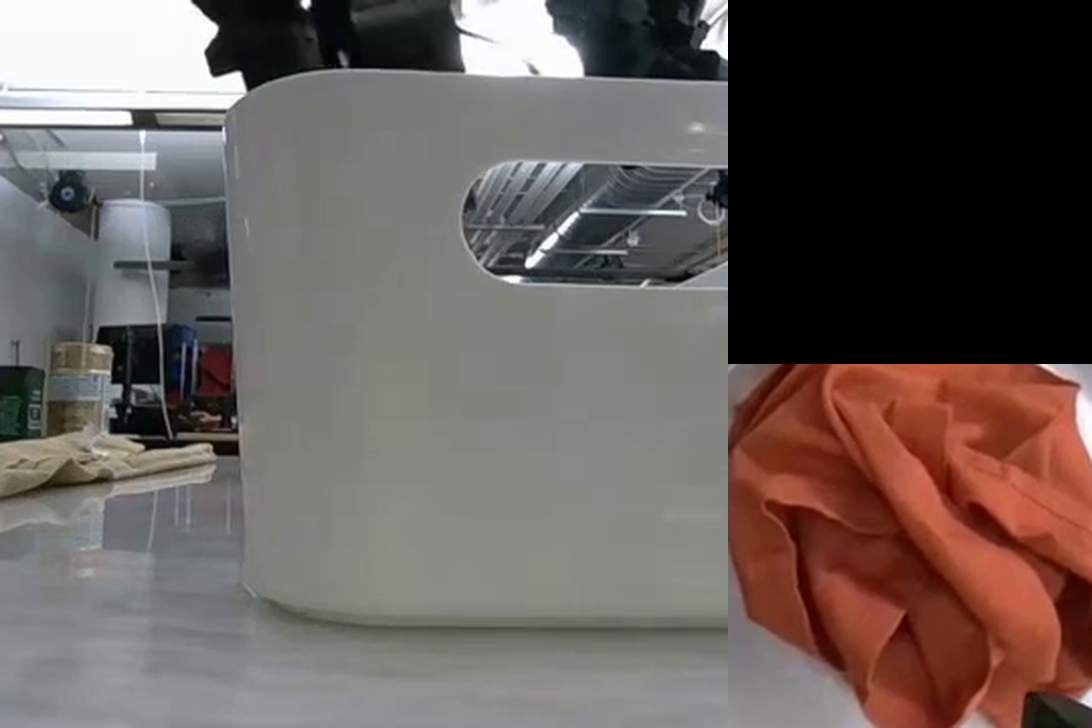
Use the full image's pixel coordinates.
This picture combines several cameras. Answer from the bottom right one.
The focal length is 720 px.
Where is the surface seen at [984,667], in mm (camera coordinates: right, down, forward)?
(31, 53, 316)

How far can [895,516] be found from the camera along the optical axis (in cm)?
30.9

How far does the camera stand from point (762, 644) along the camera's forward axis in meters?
0.337

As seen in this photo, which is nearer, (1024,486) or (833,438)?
(833,438)

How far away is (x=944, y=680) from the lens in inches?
12.60

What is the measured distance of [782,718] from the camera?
1.092 ft

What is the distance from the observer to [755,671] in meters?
0.334

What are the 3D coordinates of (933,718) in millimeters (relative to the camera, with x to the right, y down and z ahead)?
(9, 73, 307)

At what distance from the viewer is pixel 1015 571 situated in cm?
30.8

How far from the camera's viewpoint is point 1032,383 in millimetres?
372

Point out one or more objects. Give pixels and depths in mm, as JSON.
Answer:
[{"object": "crumpled orange cloth", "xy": [929, 518], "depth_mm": 289}]

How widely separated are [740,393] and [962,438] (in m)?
0.110

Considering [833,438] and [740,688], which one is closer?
[833,438]

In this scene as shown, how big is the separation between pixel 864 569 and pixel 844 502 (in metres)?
0.031

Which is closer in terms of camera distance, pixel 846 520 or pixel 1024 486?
pixel 846 520

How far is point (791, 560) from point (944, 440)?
8.5cm

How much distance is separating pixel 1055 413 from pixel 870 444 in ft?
0.346

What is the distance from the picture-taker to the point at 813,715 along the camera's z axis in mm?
337
